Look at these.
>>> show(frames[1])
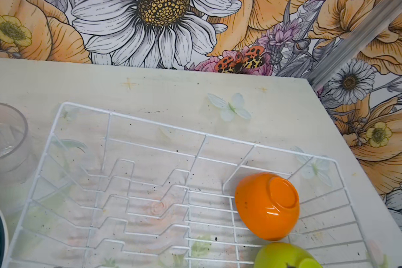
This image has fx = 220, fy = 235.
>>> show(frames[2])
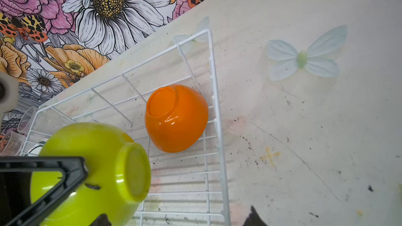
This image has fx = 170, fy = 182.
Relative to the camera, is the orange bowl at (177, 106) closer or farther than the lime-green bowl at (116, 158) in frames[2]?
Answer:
Farther
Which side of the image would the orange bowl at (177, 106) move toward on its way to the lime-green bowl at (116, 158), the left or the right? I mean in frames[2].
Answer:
Left
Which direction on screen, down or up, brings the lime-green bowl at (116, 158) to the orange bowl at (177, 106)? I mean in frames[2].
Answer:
Up
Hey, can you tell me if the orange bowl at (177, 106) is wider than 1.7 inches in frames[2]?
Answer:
Yes
